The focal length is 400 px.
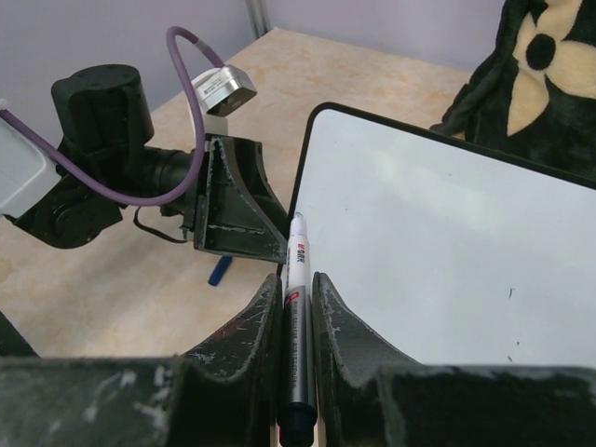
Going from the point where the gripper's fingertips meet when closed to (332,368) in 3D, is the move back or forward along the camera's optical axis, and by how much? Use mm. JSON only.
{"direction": "back", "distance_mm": 80}

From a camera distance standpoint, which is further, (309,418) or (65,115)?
(65,115)

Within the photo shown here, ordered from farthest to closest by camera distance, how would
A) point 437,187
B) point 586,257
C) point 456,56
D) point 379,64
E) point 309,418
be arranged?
point 379,64
point 456,56
point 437,187
point 586,257
point 309,418

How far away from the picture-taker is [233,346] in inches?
3.24

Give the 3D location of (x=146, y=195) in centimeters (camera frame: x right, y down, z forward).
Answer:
(-14.0, -2.6, 37.7)

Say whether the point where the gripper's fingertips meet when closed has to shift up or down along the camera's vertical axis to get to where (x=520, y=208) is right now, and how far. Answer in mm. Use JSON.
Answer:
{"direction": "up", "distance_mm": 31}

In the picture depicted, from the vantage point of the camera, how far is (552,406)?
3.1 cm

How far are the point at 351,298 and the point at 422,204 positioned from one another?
103 millimetres

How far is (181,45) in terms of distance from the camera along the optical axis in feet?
2.514

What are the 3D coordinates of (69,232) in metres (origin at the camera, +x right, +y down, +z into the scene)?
(-0.198, 0.008, 0.353)

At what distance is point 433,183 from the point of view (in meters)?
0.281

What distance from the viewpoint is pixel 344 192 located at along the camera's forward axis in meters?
0.328

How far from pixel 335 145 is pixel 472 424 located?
304 mm

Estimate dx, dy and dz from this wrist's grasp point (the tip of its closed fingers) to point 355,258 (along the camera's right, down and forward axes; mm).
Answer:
(47, 7, 184)

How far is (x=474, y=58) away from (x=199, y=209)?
539 mm

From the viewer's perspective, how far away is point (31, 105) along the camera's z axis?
614mm

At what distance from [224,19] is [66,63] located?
0.329m

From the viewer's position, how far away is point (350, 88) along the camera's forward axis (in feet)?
2.224

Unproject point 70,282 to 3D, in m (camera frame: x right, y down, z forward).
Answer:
(-0.278, 0.072, 0.497)

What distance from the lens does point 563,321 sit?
245 millimetres

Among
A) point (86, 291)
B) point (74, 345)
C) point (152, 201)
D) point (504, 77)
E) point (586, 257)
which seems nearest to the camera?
point (586, 257)

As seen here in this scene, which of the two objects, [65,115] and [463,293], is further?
[65,115]

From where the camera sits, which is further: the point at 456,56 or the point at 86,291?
the point at 456,56

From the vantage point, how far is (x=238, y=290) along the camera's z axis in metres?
0.452

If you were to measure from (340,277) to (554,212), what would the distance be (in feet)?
0.553

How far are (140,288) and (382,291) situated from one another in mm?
295

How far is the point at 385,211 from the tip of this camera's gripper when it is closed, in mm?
175
